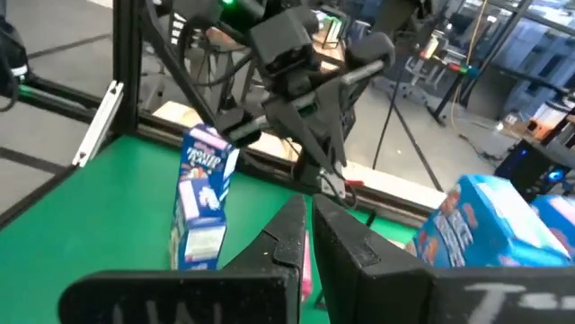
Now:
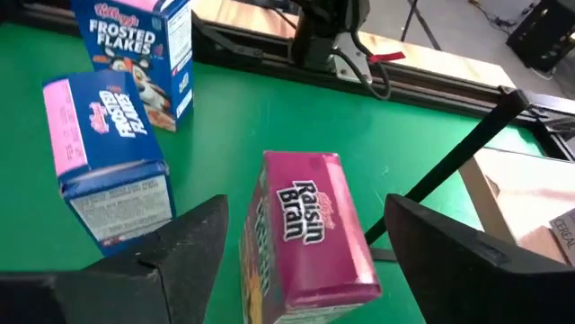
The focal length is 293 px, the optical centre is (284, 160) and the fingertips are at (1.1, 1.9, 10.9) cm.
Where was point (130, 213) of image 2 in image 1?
[204, 243]
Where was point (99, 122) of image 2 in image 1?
[202, 200]
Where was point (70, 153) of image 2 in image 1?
[192, 211]
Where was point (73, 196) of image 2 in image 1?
[192, 227]
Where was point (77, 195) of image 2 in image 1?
[193, 228]
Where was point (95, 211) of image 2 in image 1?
[193, 237]
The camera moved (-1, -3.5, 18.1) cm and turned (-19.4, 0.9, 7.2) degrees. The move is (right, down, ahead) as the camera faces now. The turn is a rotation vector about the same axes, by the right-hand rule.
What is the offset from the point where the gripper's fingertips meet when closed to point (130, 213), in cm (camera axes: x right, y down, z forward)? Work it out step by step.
Same point in image 1: (204, 243)
Lens distortion: small
Without the rotation = (204, 243) rotated by (19.4, -0.9, -7.2) degrees = (207, 151)
Shift in x = 207 - 130 = 77 px
Pixels from centre = 207 - 284 = -77 px
Depth = (focal length · move right - pixels from centre · move ahead) / shift = (293 · (-1) - (-77) · 18.1) / 77 = (-293 - (-1393.7)) / 77 = 1100.7 / 77 = 14.3 cm
Right of the camera = (x - centre x) · depth / focal length = (130 - 284) · 14.3 / 293 = -7.5 cm
Down from the camera = (y - centre y) · depth / focal length = (213 - 160) · 14.3 / 293 = 2.6 cm
Offset = (right, down, depth) - fingertips = (-7.5, 2.6, 14.3) - (1.1, 1.9, 10.9) = (-8.6, 0.7, 3.4) cm
Between the fingers? no
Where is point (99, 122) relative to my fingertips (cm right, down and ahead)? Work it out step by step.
Same point in image 1: (202, 200)
Lens distortion: small
Without the rotation = (202, 200) rotated by (19.4, -0.9, -7.2) degrees = (196, 110)
Shift in x = 196 - 99 = 97 px
Pixels from centre = 196 - 284 = -88 px
Depth = (focal length · move right - pixels from centre · move ahead) / shift = (293 · (-1) - (-88) · 18.1) / 97 = (-293 - (-1592.8)) / 97 = 1299.8 / 97 = 13.4 cm
Right of the camera = (x - centre x) · depth / focal length = (99 - 284) · 13.4 / 293 = -8.5 cm
Down from the camera = (y - centre y) · depth / focal length = (122 - 160) · 13.4 / 293 = -1.7 cm
Offset = (right, down, depth) - fingertips = (-8.5, -1.7, 13.4) - (1.1, 1.9, 10.9) = (-9.6, -3.6, 2.5) cm
Between the fingers? no
